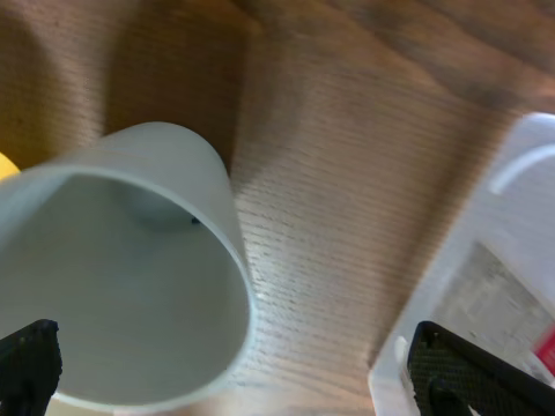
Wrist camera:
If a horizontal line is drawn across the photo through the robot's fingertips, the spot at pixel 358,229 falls above it.
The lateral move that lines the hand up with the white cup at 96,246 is 51 mm to the left.
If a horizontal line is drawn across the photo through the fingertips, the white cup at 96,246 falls above it.
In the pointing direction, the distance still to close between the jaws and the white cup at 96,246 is 51 mm.
